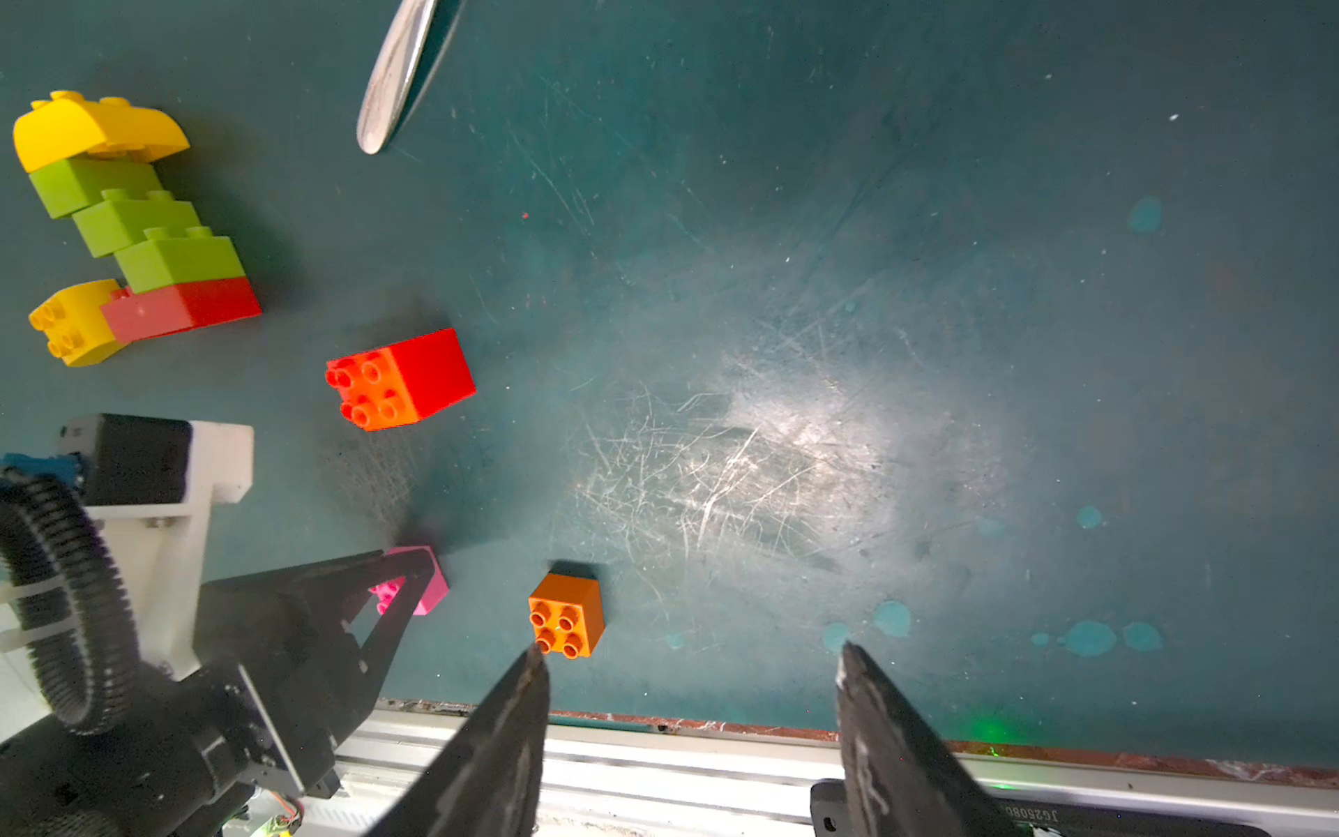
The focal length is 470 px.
real length of the red brick at pixel [402, 376]? Reply in plain English.
Answer: Maybe 2.3 inches.
Tell me if the orange brick at pixel [567, 615] would slide into a 0.89 inches opening without touching the sides. Yes or no?
Answer: No
